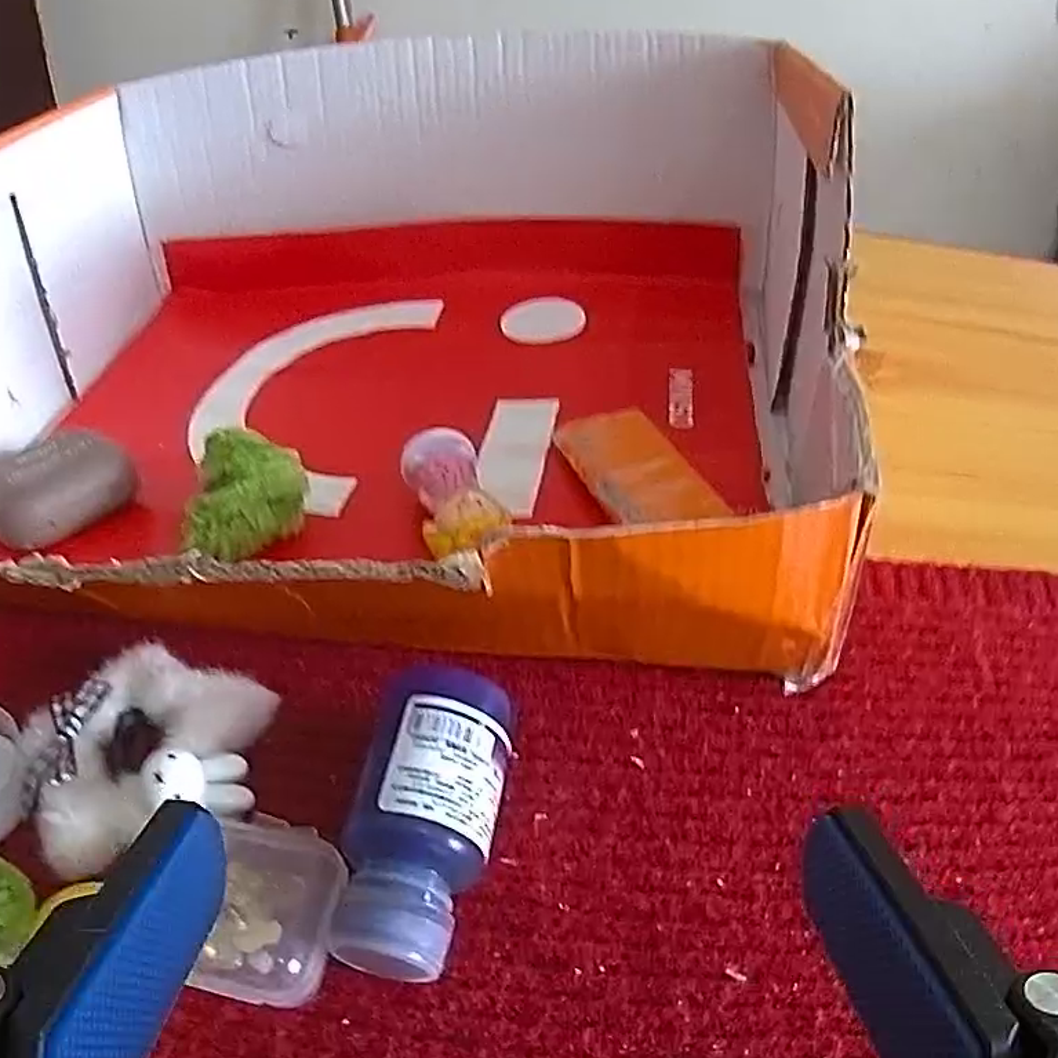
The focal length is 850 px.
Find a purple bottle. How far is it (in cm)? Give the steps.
Position in the image: (426, 804)
Endpoints: (353, 803), (491, 843)
Apparent size = √((491 - 353)² + (843 - 803)²) = 144 px
Actual size ≈ 2.7 cm
Distance = focal length · actual size / apparent size = 850 · 2.7 / 144 = 15.9 cm
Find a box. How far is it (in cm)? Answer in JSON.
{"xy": [655, 145], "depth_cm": 29.9}
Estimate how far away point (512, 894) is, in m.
0.16
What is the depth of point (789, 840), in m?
0.17
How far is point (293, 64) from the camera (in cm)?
29.0
